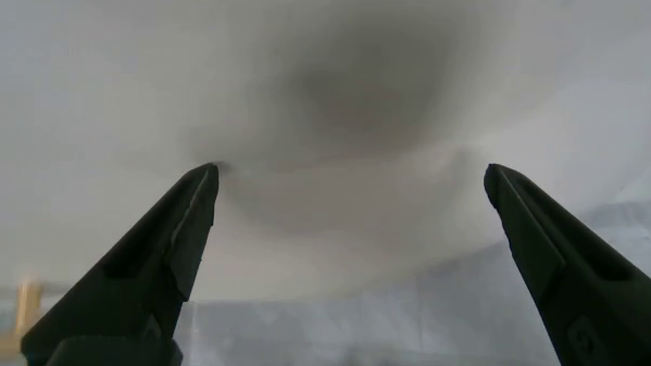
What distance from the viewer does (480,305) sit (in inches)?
24.05

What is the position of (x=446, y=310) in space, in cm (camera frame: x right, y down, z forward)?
(21.8, 23.0, 63.7)

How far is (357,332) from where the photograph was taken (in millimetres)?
705

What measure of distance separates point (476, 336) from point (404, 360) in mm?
138

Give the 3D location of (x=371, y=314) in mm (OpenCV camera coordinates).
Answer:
(91, 262, 702)

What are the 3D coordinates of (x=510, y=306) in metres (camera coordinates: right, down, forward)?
(0.310, 0.208, 0.589)

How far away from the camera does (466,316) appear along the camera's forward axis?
617 mm

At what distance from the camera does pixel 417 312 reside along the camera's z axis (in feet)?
2.161

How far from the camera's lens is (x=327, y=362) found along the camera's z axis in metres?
0.720

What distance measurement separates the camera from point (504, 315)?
0.589 metres

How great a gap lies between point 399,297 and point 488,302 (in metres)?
0.159

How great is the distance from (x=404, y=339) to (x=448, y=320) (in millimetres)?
89

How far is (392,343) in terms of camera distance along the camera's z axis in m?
0.665

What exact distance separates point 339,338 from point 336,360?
0.042 meters

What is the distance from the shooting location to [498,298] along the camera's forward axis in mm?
601

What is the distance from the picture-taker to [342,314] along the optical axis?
2.395ft
